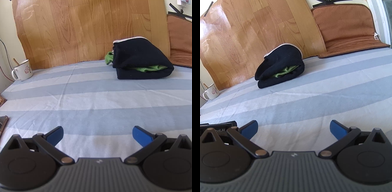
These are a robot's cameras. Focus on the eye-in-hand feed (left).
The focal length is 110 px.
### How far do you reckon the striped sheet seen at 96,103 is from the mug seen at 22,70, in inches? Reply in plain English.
About 16.5 inches apart.

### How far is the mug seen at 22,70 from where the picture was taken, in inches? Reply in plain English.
Estimated at 16.9 inches.

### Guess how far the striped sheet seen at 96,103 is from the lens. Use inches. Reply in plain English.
Approximately 9.4 inches.

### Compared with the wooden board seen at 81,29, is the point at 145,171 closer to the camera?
Yes.

